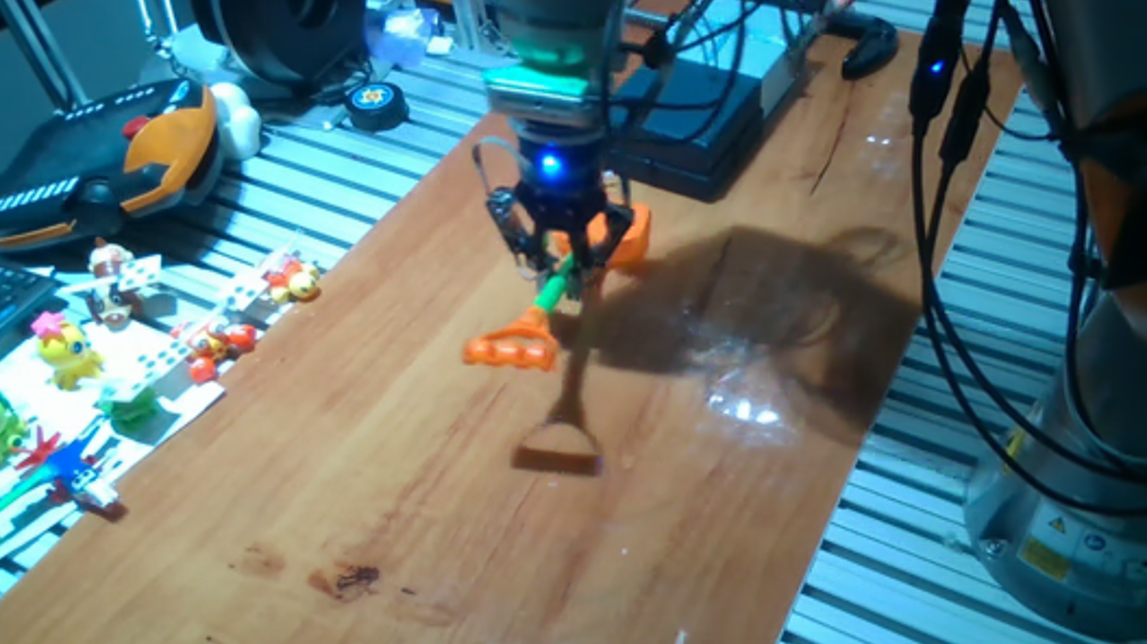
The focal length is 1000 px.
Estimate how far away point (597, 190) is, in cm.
88.5
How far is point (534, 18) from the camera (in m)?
0.760
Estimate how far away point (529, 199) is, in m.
0.902
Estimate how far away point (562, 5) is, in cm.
74.9
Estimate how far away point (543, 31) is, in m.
0.765
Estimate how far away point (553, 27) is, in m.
0.761
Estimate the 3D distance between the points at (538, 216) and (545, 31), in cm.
18.5
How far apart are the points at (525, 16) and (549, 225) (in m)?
0.206
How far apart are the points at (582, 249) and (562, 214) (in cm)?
3.7
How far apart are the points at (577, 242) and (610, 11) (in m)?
0.219
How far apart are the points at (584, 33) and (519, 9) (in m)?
0.052
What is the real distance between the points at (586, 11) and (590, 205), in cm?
18.7
